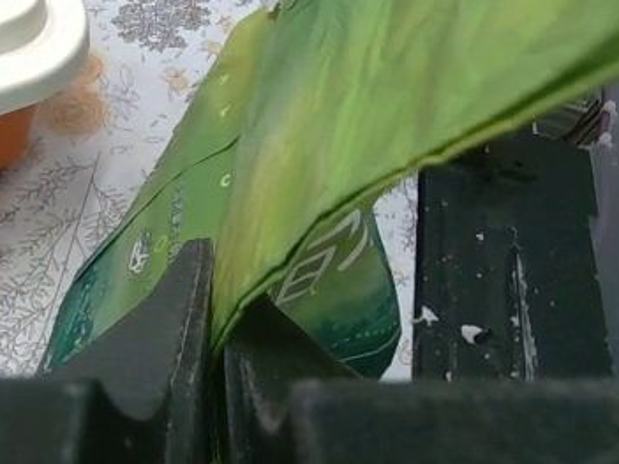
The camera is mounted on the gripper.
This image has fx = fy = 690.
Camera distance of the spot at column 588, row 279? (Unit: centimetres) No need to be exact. approx. 47cm
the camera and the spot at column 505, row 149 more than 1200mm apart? nope
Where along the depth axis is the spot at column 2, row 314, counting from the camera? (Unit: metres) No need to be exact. approx. 0.35m
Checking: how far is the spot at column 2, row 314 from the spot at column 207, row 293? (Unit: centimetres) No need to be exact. approx. 28cm
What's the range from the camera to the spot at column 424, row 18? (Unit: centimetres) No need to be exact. approx. 9cm
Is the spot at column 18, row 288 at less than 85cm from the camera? yep
